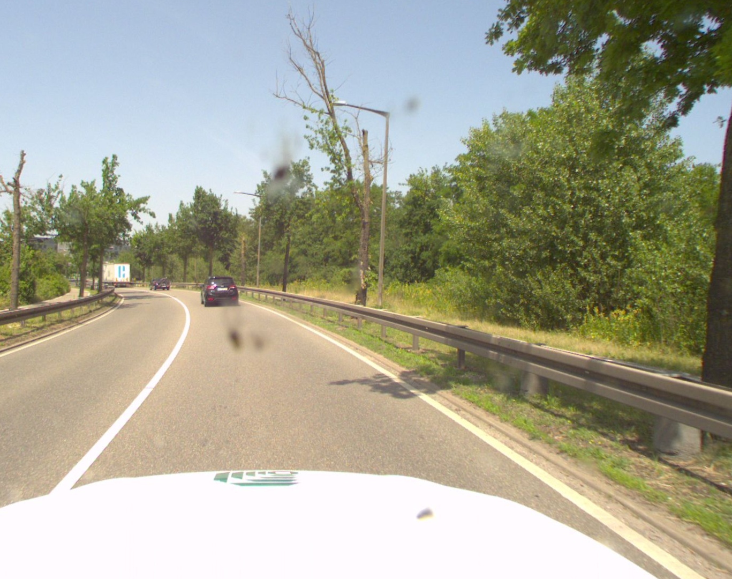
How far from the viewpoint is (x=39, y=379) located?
23.9 feet

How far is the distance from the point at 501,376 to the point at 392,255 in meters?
34.7

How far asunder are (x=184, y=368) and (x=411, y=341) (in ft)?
15.2

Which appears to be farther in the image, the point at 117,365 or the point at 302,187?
the point at 302,187

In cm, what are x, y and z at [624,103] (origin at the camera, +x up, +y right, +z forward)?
(176, 235, 557)

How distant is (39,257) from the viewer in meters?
33.4

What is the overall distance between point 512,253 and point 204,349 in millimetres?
10599

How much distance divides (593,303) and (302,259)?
4368 cm

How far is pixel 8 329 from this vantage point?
1250 centimetres

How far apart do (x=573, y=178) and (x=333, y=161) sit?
660 centimetres

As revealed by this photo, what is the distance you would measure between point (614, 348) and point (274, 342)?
702 cm

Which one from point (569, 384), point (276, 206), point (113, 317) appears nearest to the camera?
point (569, 384)

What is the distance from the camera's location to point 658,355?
1243 centimetres

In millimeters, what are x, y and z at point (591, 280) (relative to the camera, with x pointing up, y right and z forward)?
(252, 5461, 14881)

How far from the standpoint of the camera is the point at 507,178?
1700cm

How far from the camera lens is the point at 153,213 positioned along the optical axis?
1362 inches

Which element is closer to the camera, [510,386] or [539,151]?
[510,386]

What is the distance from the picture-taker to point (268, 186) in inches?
1065

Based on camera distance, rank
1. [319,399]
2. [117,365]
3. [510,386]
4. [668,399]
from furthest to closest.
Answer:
[117,365], [510,386], [319,399], [668,399]

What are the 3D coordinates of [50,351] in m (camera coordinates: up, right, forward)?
(-1.38, -6.99, 10.34)

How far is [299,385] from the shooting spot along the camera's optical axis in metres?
7.39

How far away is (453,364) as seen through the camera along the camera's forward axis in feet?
29.3
